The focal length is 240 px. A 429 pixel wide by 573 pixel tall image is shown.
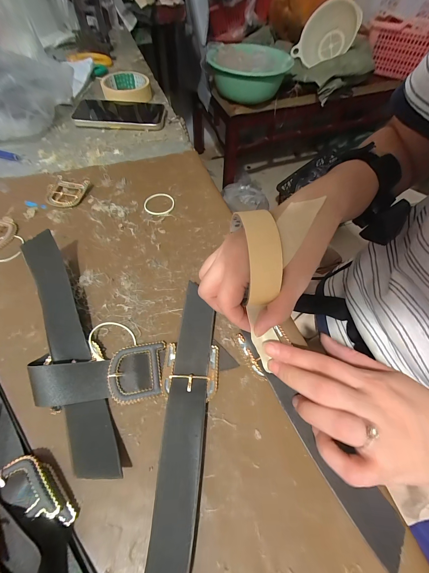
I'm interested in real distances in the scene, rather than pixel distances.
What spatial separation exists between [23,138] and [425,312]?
1.982ft

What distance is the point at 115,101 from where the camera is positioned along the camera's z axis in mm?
444

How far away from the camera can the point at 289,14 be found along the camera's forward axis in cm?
102.1

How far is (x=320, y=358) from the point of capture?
19.6cm

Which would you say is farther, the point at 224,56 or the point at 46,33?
the point at 224,56

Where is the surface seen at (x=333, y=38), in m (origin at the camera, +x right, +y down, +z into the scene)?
(0.520, -1.086, 1.037)

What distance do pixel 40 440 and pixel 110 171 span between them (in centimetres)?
33.9

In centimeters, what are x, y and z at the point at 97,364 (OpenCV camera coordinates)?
(-10.2, 6.8, 20.6)

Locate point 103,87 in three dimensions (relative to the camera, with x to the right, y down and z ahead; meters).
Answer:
(-0.215, -0.385, 0.460)

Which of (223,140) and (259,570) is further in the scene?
(223,140)

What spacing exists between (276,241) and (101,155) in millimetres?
348

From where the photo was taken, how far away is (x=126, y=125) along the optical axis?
413 millimetres

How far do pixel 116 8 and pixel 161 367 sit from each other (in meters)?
1.055

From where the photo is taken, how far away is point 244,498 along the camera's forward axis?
0.170 m

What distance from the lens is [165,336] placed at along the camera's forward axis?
23.0 cm

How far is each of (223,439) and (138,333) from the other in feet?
0.389

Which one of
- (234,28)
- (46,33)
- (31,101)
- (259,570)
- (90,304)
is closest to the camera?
(259,570)

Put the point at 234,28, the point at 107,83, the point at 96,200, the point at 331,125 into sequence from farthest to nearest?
the point at 331,125 > the point at 234,28 > the point at 107,83 > the point at 96,200

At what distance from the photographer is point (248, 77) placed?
0.815 metres

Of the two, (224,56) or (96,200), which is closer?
(96,200)

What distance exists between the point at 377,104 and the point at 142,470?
1.699 m

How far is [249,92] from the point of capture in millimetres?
880

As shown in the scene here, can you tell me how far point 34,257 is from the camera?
0.236 meters
